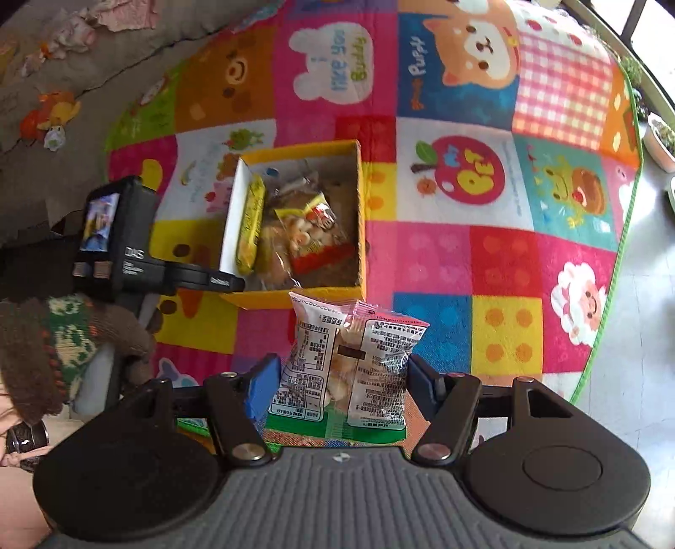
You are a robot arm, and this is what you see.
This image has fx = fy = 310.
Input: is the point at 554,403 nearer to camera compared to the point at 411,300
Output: Yep
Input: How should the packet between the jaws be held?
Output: Gently, to avoid crushing it
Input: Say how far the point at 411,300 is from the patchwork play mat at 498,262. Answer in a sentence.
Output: I get 12.7 cm.
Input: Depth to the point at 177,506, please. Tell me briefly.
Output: Somewhere near 3.8 cm.
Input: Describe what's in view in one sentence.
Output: A gripper holds a clear printed snack packet above a colourful patchwork mat, with an open box of more packets nearby and a gloved or sleeved hand by a small screened device at left.
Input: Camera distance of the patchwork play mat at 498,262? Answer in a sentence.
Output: It's roughly 37.8 cm from the lens.
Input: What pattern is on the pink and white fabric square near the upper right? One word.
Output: Checked
